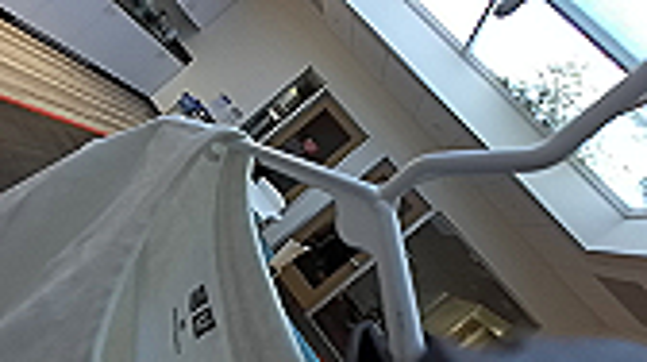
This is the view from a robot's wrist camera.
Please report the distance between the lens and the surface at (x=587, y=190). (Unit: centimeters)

The surface at (x=587, y=190) sits 321.9 centimeters from the camera.

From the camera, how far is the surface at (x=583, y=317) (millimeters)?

Along the camera's viewing axis, the surface at (x=583, y=317) is 3525 millimeters out.

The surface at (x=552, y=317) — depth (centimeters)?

Along the camera's viewing axis, the surface at (x=552, y=317) is 355.8 centimeters out.

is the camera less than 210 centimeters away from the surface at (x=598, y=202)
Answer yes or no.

No

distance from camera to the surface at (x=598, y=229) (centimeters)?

Relative to the camera, the surface at (x=598, y=229) sits at a depth of 311.5 centimeters.

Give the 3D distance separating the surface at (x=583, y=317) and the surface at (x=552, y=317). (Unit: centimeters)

The surface at (x=552, y=317) lies at a distance from the surface at (x=583, y=317) of about 29.8 centimeters.

